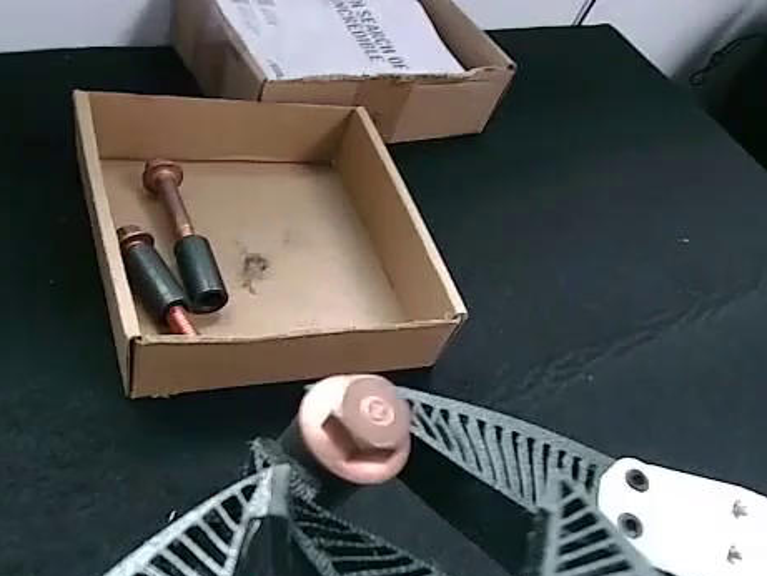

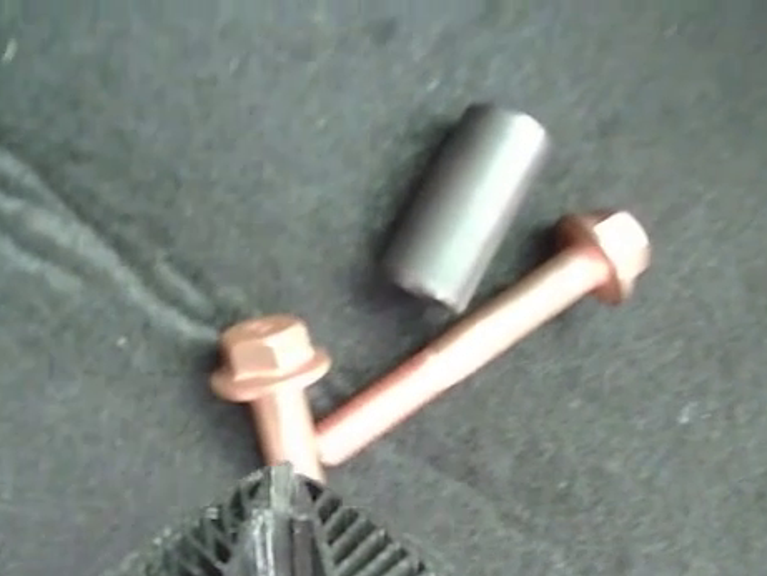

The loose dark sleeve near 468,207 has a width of 2 cm.
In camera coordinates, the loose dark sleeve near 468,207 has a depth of 13 cm.
